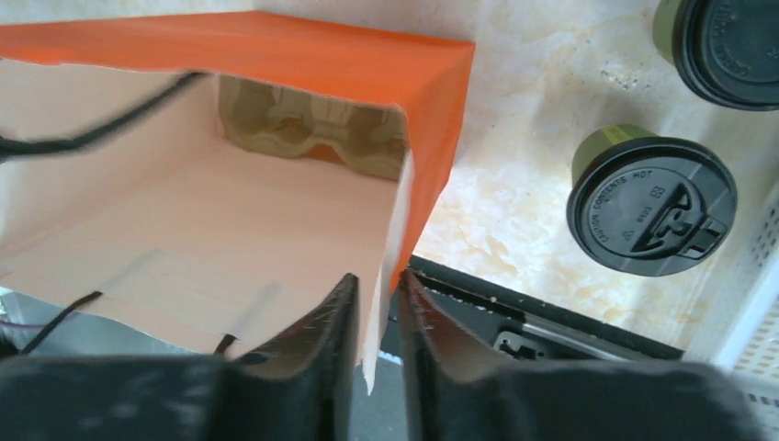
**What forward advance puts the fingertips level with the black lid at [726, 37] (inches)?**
4.3 in

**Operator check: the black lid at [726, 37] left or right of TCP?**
right

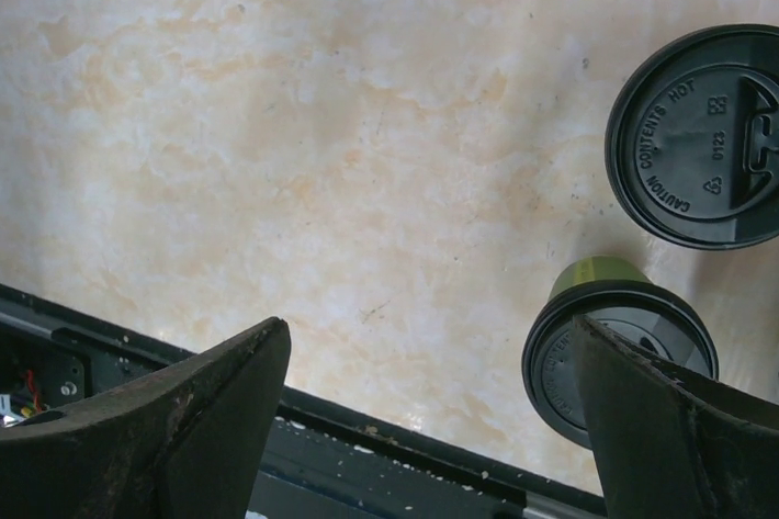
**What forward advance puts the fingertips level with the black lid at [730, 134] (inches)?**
2.9 in

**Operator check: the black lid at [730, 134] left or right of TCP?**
right

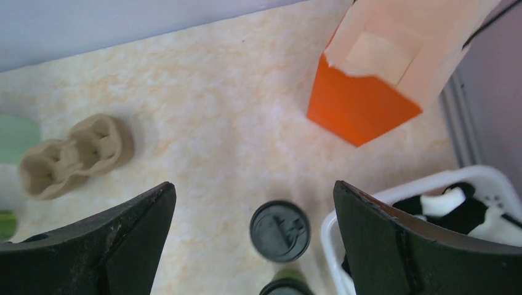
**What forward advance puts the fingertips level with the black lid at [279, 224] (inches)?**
3.3 in

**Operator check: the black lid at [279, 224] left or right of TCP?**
right

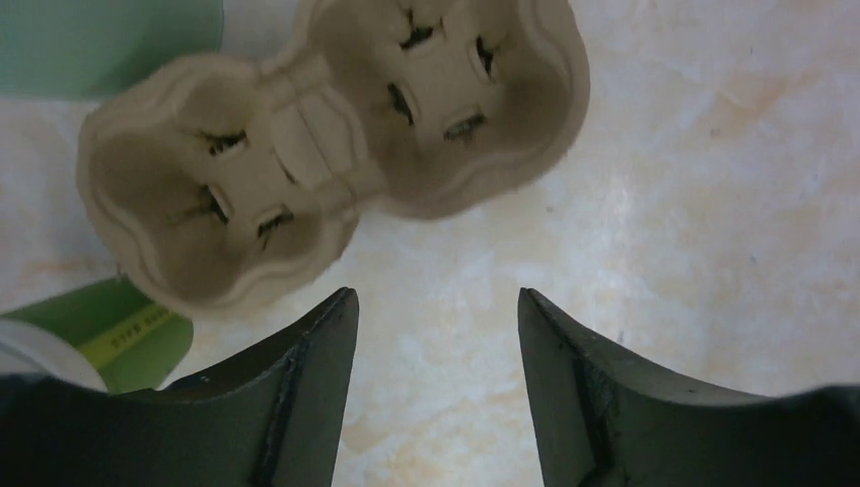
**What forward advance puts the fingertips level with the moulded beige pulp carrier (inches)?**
3.8 in

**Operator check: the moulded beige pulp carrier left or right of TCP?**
left

